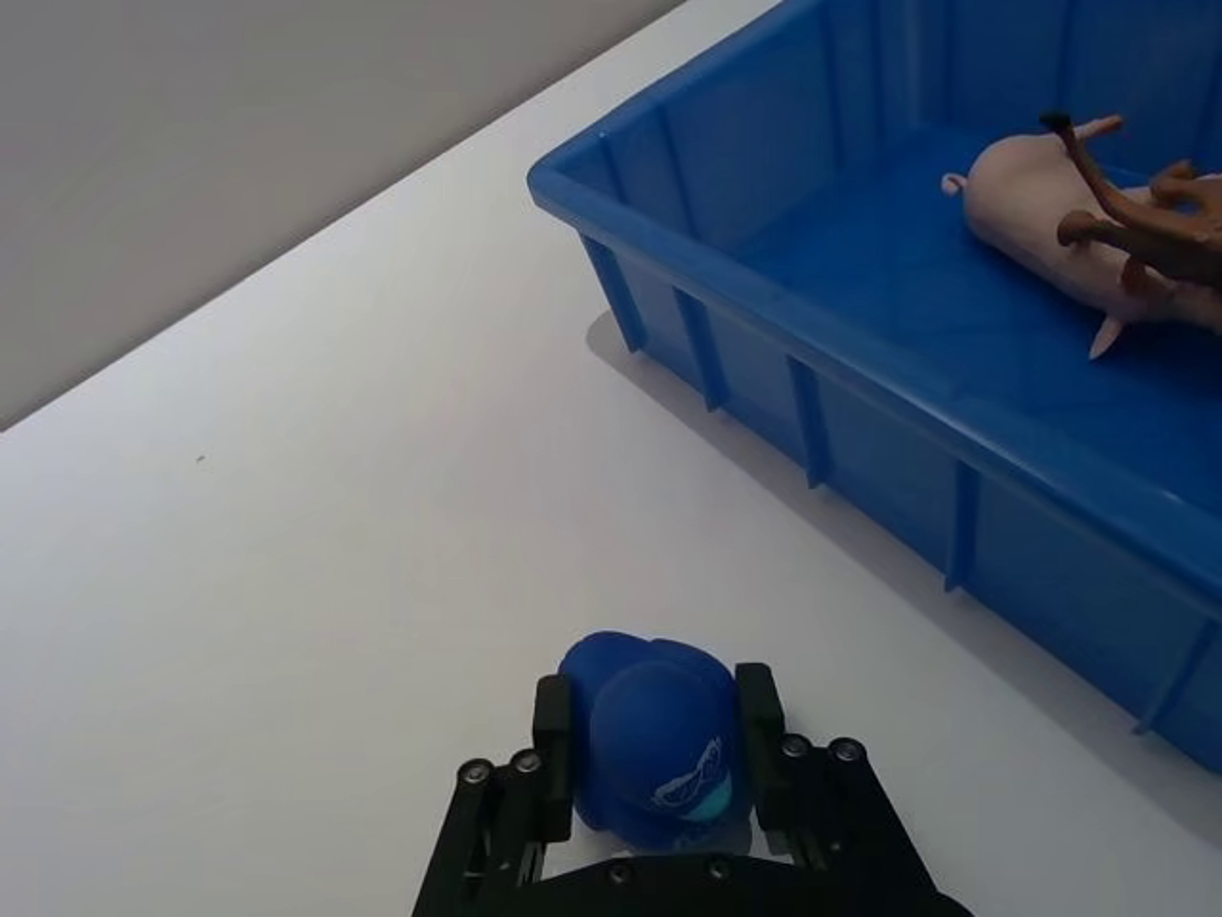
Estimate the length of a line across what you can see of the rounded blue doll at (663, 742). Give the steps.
True size ≈ 3.5 cm
Edges: (577, 753), (740, 734)
Size in pixels = √((740 - 577)² + (753 - 734)²) = 164 px
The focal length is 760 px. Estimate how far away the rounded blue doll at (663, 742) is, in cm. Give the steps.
Distance from the camera = focal length · true size / size in pixels = 760 · 3.5 / 164 = 16.2 cm
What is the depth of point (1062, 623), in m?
0.15
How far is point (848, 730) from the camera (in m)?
0.17
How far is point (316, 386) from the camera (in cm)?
33.1
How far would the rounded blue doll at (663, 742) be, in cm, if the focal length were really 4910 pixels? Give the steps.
Distance from the camera = focal length · true size / size in pixels = 4910 · 3.5 / 164 = 104.8 cm
